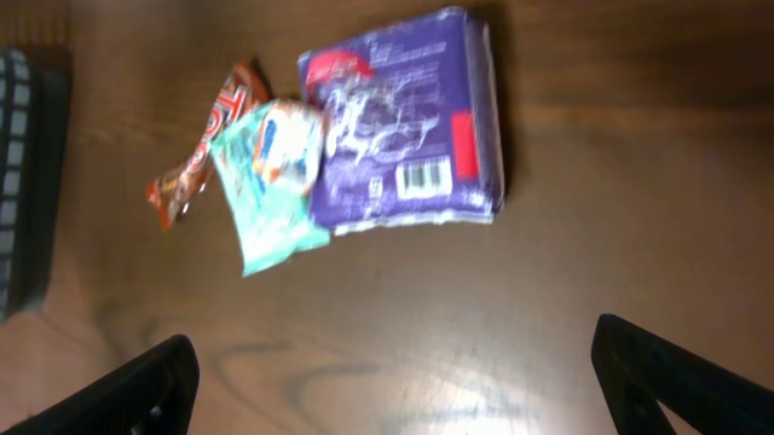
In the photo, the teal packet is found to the left of the gripper.
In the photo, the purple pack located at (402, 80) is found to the right of the gripper.
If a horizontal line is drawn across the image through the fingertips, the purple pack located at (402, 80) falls above it.
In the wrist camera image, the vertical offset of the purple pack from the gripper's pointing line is 47 mm up.
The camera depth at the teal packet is 248 mm.
